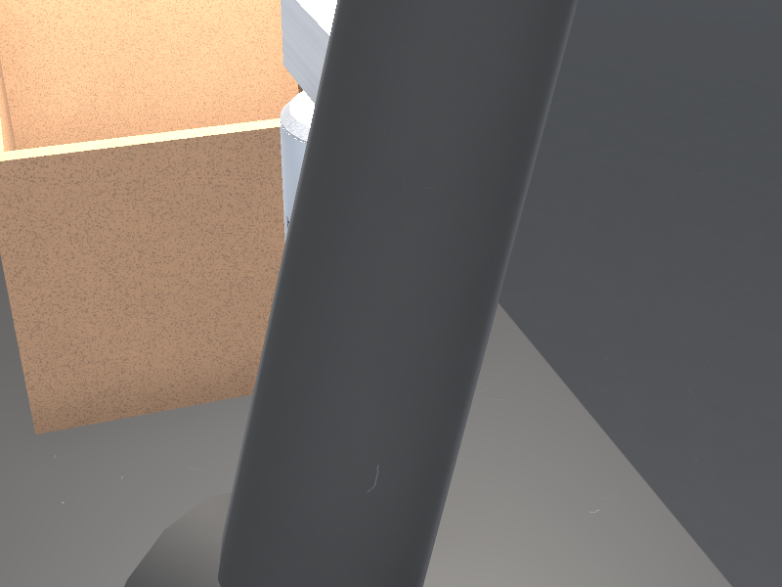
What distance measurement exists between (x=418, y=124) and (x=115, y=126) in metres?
0.754

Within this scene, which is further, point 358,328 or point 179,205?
point 179,205

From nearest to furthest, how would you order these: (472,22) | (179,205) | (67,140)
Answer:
(472,22)
(179,205)
(67,140)

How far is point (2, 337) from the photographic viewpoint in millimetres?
744

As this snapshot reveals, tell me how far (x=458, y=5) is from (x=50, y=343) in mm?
438

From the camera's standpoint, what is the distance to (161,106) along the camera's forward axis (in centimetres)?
97.7

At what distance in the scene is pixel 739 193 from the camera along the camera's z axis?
297.7 centimetres

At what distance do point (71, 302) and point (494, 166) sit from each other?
1.337 feet

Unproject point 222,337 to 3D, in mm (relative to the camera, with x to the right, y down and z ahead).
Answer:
(-97, 25, 668)

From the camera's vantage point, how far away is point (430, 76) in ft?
0.857

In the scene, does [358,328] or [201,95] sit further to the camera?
[201,95]

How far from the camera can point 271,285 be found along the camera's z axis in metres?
0.661

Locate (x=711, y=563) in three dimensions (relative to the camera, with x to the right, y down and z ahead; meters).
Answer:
(0.160, 0.135, 0.583)

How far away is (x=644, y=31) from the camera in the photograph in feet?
13.085

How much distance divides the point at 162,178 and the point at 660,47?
3.491 meters

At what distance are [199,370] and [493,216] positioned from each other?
0.425m

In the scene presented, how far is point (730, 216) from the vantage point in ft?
9.417

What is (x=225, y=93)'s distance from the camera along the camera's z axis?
989mm

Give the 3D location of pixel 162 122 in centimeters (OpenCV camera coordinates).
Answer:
(-19.3, -14.4, 98.4)

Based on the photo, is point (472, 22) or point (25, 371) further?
point (25, 371)

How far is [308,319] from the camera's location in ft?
0.924

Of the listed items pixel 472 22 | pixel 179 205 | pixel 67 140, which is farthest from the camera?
pixel 67 140

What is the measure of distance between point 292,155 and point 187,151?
14.9cm
